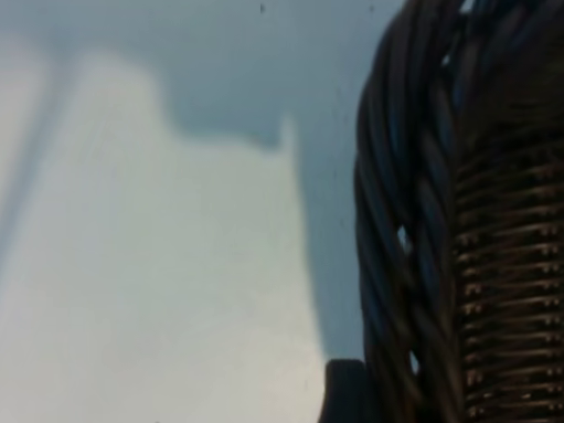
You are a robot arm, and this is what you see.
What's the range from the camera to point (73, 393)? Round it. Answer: 8 in
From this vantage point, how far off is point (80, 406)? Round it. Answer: 9 in
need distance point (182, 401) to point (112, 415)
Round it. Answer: 1 in
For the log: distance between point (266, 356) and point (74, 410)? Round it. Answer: 3 in
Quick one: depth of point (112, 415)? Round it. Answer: 9 in
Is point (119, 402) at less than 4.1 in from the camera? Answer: nope
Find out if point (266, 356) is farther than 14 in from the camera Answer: nope
